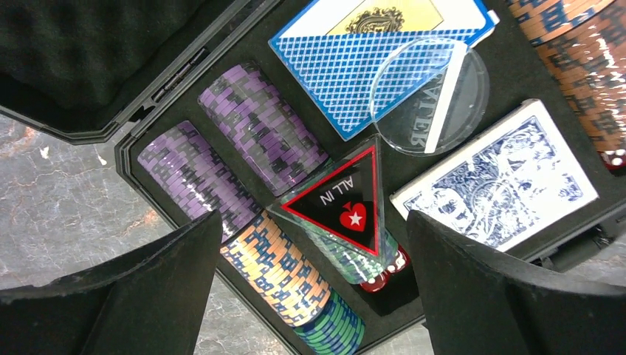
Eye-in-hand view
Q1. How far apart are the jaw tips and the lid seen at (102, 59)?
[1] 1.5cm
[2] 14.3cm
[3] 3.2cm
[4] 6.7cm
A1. 2

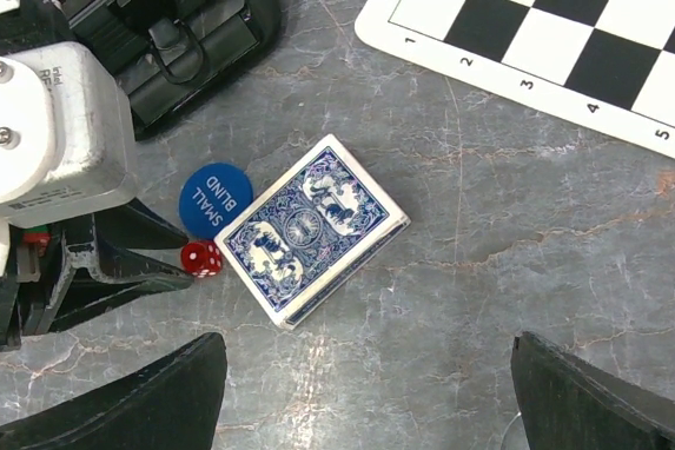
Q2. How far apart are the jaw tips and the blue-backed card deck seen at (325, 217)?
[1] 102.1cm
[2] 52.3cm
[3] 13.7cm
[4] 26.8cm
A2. 3

